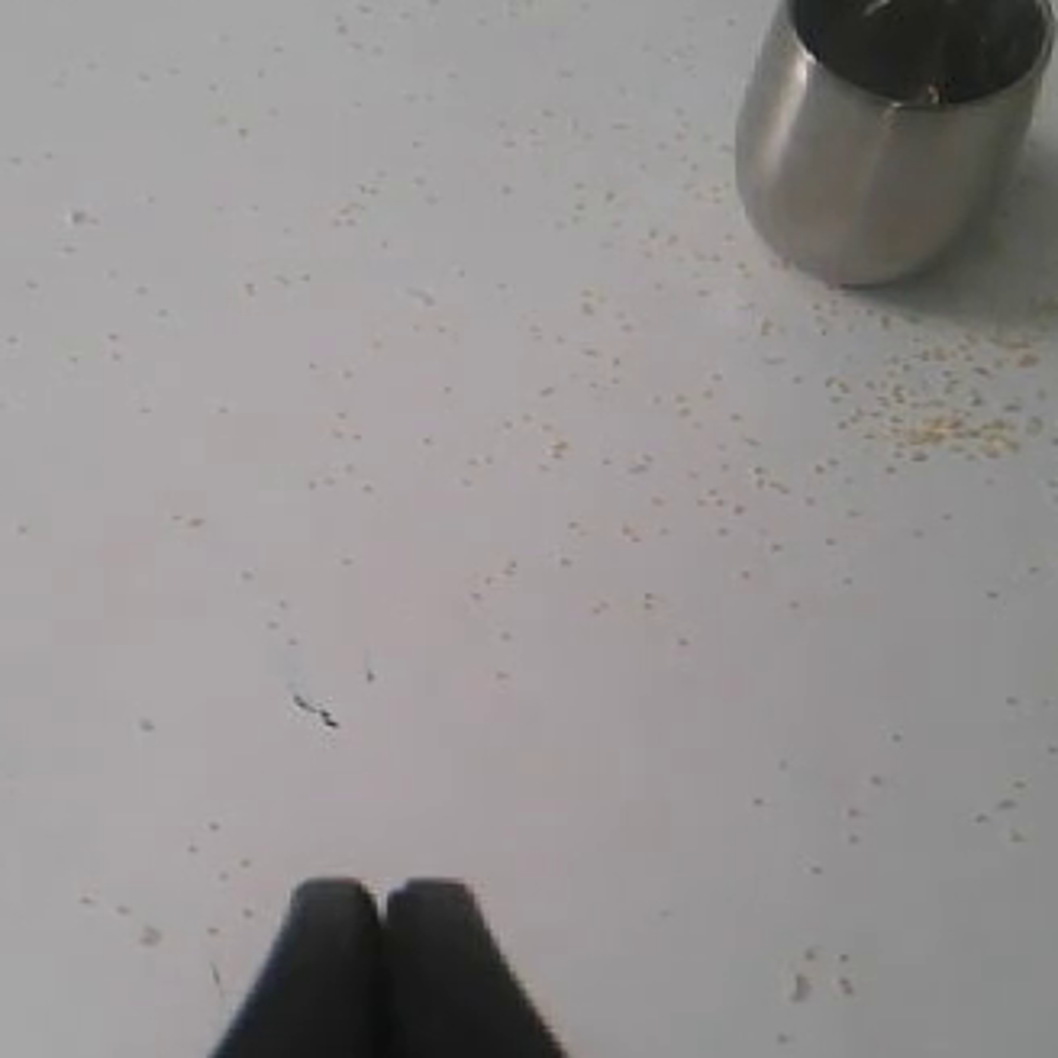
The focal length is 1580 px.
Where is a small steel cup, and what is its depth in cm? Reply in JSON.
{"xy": [882, 153], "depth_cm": 40.2}
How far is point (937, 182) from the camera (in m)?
0.411
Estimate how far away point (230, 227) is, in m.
0.480
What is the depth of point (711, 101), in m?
0.496
